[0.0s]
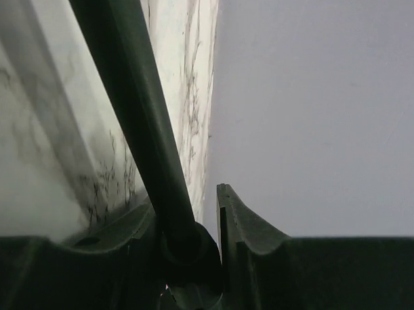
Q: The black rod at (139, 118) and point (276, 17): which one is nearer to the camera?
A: the black rod at (139, 118)
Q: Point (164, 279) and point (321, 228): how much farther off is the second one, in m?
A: about 0.388 m
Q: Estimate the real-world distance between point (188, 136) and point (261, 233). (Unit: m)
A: about 0.164 m
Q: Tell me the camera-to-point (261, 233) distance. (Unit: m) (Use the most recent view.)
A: about 0.078 m
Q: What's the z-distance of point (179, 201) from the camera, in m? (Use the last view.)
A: about 0.082 m
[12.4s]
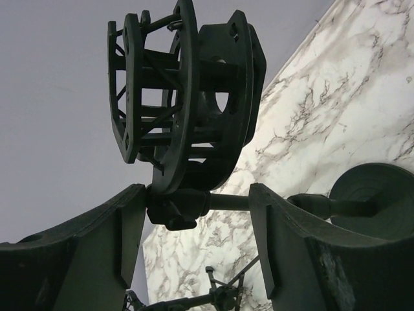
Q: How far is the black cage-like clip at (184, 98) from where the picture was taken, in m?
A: about 0.088 m
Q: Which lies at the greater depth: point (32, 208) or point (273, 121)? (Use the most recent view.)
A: point (32, 208)
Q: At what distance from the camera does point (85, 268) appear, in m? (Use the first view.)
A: about 0.045 m
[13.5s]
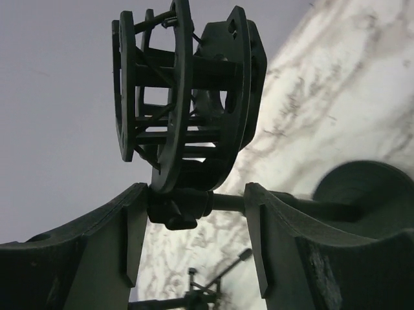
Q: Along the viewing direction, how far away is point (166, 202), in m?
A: about 0.143 m
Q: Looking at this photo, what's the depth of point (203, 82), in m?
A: about 0.095 m
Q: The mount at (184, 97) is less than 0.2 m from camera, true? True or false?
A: true
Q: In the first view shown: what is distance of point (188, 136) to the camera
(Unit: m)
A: about 0.234 m
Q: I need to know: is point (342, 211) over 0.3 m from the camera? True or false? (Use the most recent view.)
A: false
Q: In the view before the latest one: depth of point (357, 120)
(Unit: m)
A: about 0.329 m
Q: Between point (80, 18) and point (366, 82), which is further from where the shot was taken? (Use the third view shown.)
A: point (80, 18)
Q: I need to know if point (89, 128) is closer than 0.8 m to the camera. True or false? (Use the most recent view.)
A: true
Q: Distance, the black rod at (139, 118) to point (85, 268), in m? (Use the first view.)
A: about 0.032 m
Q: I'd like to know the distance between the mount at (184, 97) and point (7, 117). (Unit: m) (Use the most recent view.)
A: about 0.470 m
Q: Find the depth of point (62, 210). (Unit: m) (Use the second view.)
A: about 0.644 m
